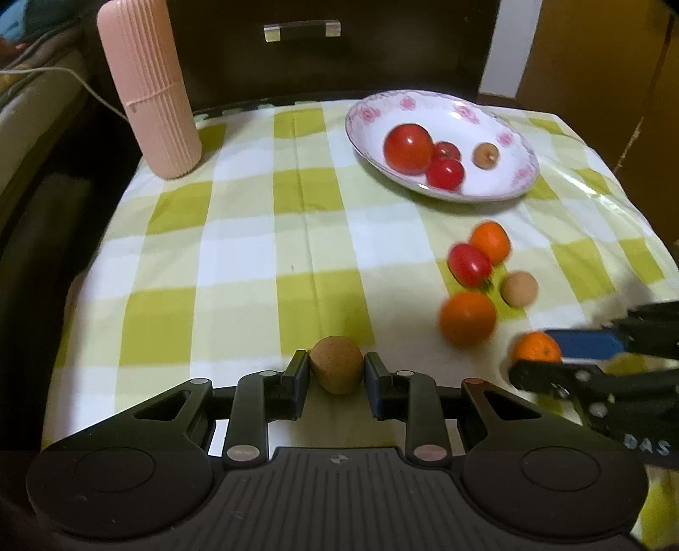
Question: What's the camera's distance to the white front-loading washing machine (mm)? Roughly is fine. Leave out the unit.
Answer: no white front-loading washing machine in this image

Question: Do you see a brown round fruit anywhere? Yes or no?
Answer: yes

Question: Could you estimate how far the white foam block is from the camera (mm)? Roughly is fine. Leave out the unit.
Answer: not found

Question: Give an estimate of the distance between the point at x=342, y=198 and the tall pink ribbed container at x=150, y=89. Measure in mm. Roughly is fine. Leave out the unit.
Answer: 190

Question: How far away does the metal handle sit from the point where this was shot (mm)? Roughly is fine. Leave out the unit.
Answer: 282

